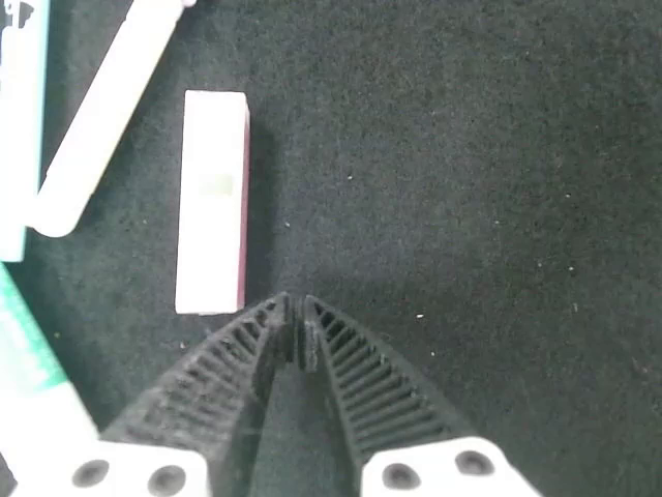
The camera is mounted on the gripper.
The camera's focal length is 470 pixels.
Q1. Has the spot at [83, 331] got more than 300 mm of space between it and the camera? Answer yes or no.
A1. no

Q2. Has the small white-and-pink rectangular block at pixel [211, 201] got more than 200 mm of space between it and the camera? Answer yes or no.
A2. no

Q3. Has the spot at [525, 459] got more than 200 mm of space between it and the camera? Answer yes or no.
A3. no

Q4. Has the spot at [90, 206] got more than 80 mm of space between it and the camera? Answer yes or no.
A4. yes

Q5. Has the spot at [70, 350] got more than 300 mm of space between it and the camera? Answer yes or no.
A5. no

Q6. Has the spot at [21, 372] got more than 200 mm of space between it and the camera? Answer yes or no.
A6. no

